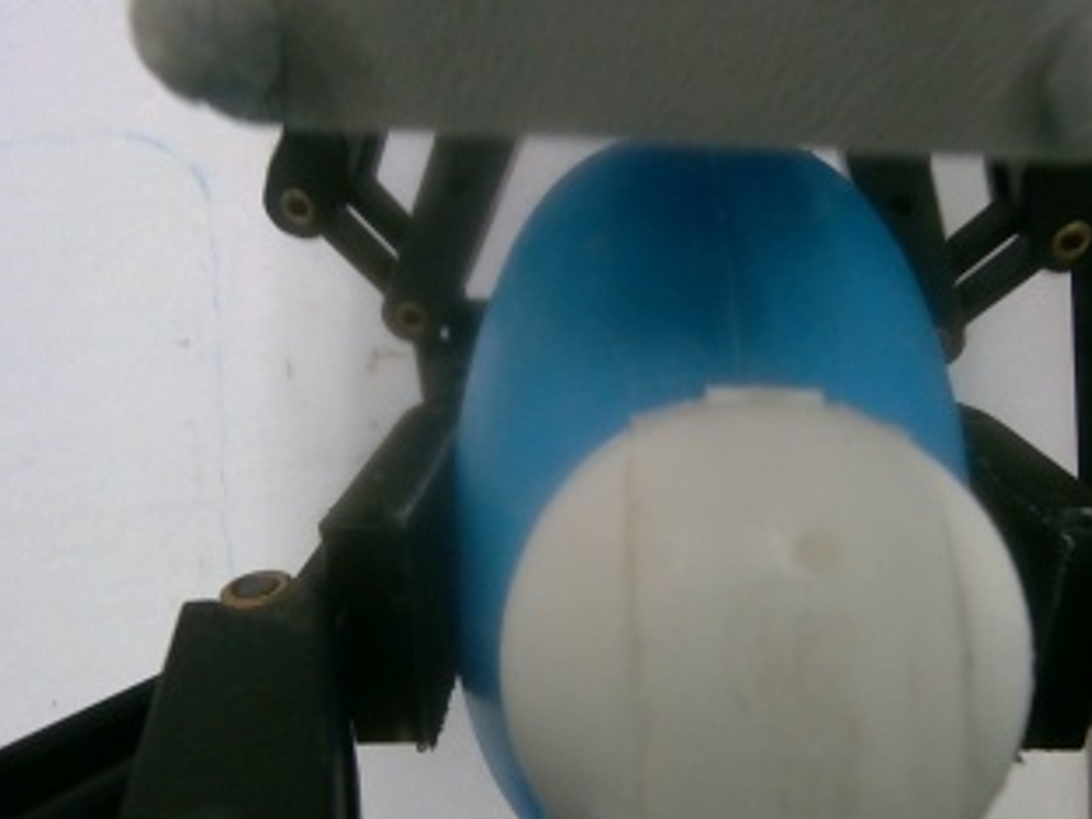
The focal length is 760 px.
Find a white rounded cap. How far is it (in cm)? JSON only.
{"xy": [768, 656], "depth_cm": 5.5}
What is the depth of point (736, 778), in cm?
5.4
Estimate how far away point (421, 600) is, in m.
0.075
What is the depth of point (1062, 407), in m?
0.257
